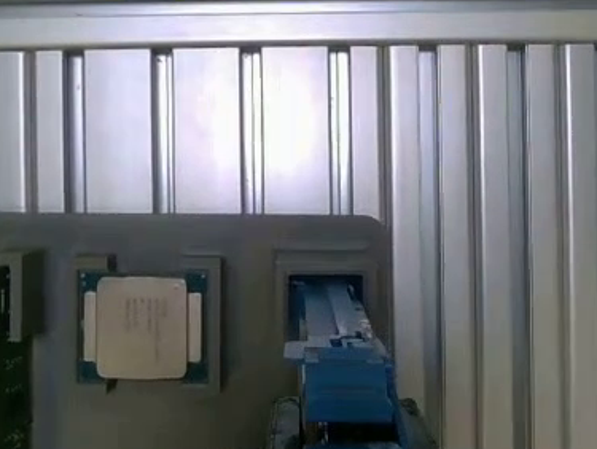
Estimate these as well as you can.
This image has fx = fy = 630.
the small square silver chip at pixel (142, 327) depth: 25.8cm
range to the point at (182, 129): 27.5cm
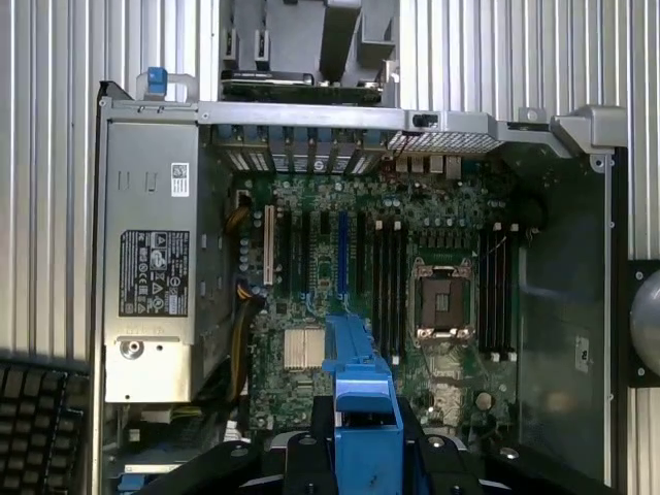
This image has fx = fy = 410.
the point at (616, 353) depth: 32.8cm
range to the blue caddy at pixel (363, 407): 11.2cm
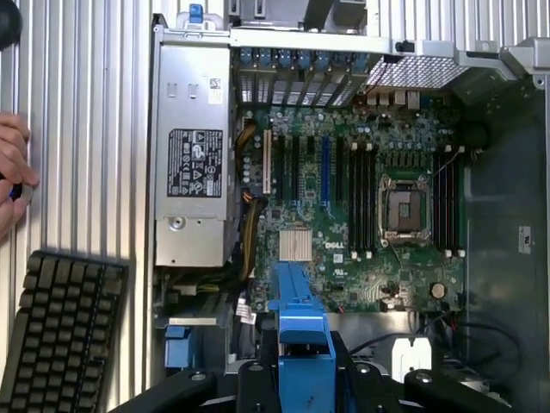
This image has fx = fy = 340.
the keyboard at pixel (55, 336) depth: 43.3cm
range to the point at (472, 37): 52.2cm
